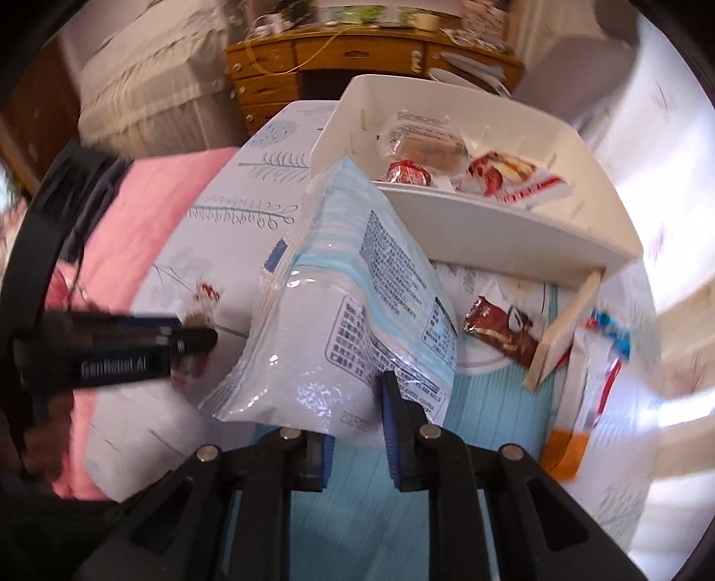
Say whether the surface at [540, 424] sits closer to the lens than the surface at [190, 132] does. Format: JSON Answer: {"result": true}
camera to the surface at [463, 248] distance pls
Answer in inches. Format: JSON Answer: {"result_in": 8.2}
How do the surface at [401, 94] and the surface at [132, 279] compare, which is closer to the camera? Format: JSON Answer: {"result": "surface at [401, 94]"}
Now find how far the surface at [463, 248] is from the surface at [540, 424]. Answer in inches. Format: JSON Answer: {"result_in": 6.4}
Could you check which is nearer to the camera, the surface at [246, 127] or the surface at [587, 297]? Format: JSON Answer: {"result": "surface at [587, 297]"}
